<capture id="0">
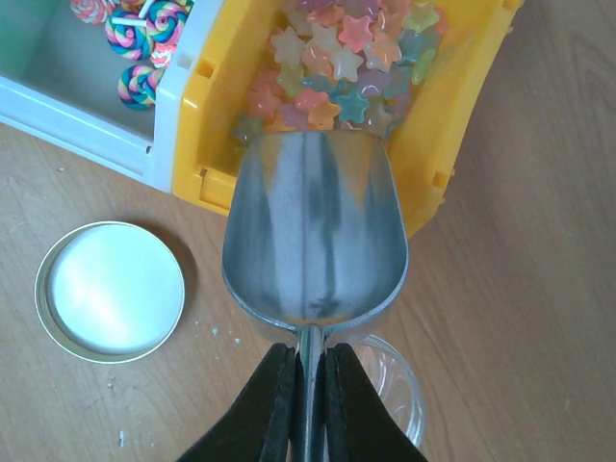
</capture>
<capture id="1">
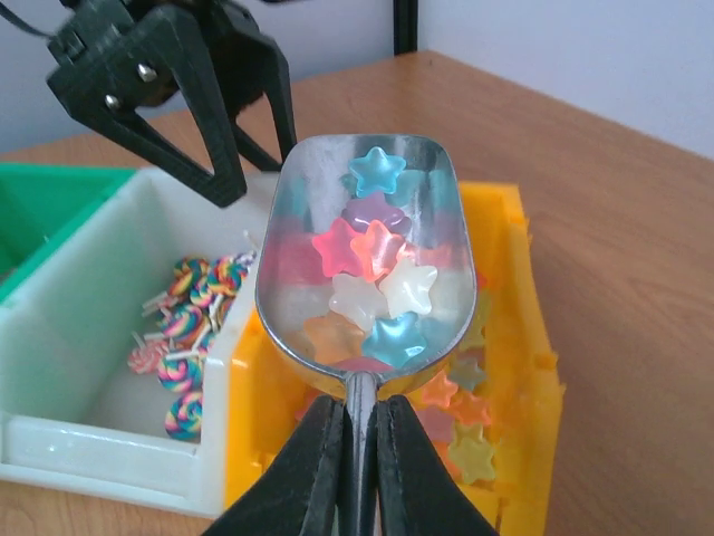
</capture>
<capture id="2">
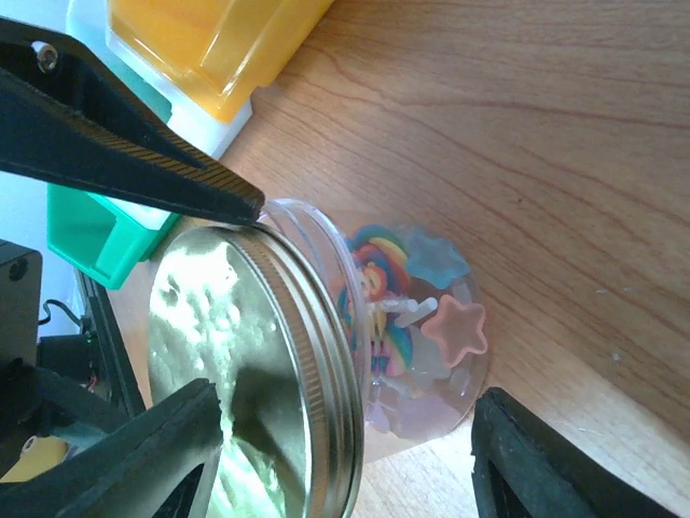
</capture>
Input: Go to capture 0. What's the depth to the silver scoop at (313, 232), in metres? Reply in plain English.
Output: Close to 0.115 m.
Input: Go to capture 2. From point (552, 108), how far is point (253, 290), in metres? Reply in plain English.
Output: Roughly 0.096 m.
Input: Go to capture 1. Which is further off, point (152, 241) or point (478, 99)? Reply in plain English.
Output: Point (478, 99) is further away.
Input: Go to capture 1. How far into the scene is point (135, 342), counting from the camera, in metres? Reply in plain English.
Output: The camera is 0.271 m from point (135, 342).
